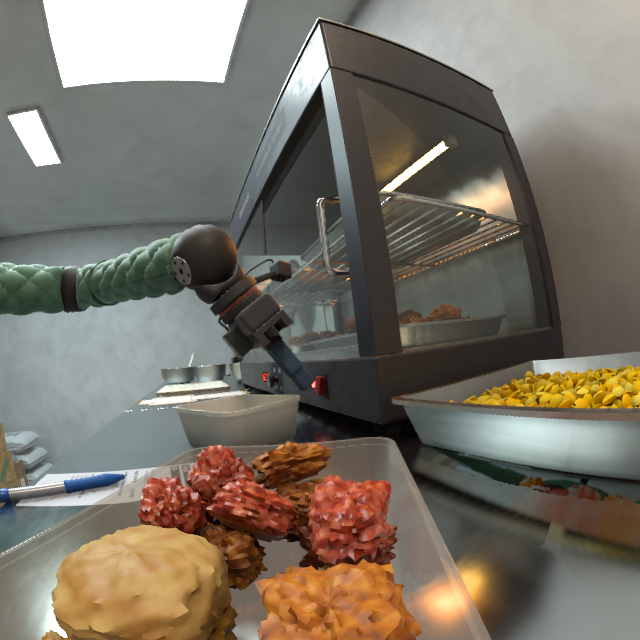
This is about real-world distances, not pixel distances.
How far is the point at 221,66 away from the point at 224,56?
0.250ft

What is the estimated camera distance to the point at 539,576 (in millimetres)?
76

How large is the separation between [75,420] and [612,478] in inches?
149.72

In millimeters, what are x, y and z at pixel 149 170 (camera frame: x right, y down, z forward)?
(-1384, -1214, 2260)

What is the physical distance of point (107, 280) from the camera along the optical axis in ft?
1.649

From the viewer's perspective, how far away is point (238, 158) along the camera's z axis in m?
2.369

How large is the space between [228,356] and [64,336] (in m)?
1.820

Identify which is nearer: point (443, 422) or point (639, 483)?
point (639, 483)

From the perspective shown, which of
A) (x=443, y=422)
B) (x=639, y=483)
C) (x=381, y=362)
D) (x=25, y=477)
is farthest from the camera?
(x=25, y=477)

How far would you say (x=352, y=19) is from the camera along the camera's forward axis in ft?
3.787

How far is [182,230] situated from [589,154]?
362.0 centimetres

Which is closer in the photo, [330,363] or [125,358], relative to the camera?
[330,363]

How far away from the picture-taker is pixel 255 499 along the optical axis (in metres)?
0.111

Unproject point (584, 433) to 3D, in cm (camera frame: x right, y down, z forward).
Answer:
(14.4, 6.2, 13.3)

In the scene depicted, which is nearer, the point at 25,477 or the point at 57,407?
the point at 25,477

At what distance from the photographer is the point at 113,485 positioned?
0.677 ft

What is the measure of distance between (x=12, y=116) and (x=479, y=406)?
2534mm

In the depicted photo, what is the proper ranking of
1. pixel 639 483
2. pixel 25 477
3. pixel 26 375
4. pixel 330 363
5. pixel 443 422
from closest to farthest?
pixel 639 483 < pixel 443 422 < pixel 330 363 < pixel 25 477 < pixel 26 375

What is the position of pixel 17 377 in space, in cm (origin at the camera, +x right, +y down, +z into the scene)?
(-318.9, 60.6, 242.9)

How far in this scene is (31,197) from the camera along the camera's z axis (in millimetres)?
2040

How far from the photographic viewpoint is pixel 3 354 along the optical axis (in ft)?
7.815

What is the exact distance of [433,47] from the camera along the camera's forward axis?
0.770 metres

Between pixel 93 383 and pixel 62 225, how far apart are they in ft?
5.680
